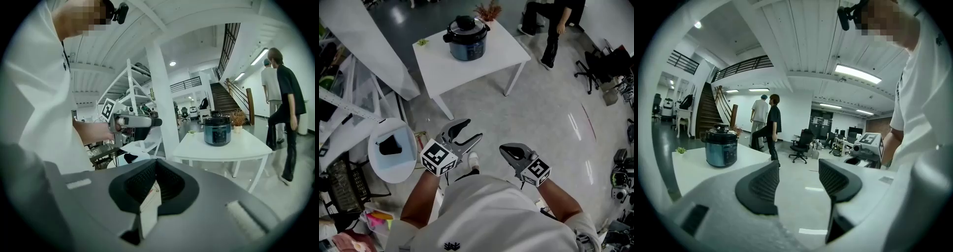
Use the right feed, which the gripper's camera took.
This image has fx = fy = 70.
Operator: Where along the depth axis is the point at <802, 177>, counting from the camera?
Options: 0.72 m | 1.51 m
Robot: 1.51 m
Operator: Where along the depth axis is the point at <812, 151>, counting from the camera?
Options: 2.94 m | 1.41 m
Robot: 2.94 m
Operator: Where along the depth axis is the point at <790, 97>, counting from the camera?
Options: 6.52 m | 3.51 m
Robot: 3.51 m
Operator: Where along the depth axis is the point at <831, 112>, counting from the camera?
Options: 8.74 m | 4.96 m
Robot: 4.96 m
